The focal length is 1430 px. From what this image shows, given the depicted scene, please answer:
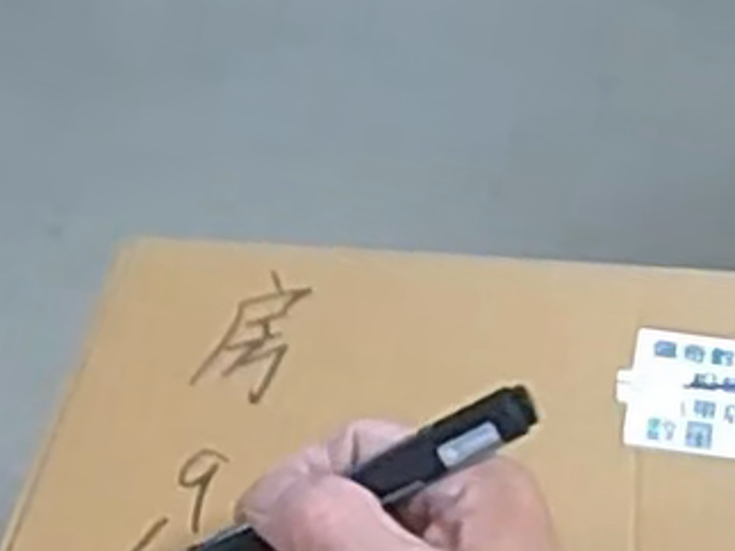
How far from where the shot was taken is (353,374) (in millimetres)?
569

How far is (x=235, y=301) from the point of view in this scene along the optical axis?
1.950 feet

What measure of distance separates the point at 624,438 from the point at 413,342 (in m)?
0.095

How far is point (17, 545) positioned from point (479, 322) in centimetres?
19.5

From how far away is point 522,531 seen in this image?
16.11 inches

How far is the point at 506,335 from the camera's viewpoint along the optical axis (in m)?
0.579

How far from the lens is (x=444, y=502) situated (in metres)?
0.422

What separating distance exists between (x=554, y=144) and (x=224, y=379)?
2.310 ft

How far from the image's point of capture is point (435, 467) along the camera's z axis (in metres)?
0.417

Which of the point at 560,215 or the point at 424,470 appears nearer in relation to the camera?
the point at 424,470

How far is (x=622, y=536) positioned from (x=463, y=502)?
0.116 metres

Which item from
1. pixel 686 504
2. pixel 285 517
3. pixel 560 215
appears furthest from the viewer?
pixel 560 215

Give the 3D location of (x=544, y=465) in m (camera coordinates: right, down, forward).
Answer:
(0.065, 0.070, 0.527)

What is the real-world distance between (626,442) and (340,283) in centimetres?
14.1

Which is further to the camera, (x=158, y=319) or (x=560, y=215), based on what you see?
(x=560, y=215)

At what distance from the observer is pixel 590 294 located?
0.592 meters

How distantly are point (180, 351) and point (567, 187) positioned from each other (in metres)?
0.692

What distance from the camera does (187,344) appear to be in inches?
22.77

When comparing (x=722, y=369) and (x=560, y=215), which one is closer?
(x=722, y=369)

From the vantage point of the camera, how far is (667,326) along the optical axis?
1.892 ft

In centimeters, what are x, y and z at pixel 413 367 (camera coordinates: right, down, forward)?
(1.8, 3.6, 57.1)

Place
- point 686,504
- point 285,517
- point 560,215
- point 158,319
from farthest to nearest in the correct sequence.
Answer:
point 560,215, point 158,319, point 686,504, point 285,517

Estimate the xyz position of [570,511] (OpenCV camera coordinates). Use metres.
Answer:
(0.073, 0.084, 0.515)
